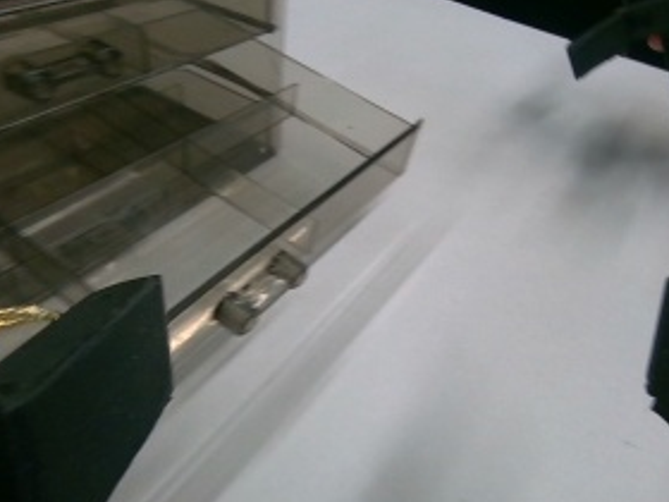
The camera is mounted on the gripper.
Which of these two is further from the camera: the small round knob at (240,311), pixel (464,125)? Pixel (464,125).
Pixel (53,75) is how far from the camera (inches)? A rough figure will do. Approximately 7 inches.
What's the range from the camera to pixel (560,60) (inches)? A rough figure will do. Approximately 18 inches.
What distance is pixel (620,319) from the camera at (inches)? A rough figure will do. Approximately 9 inches.
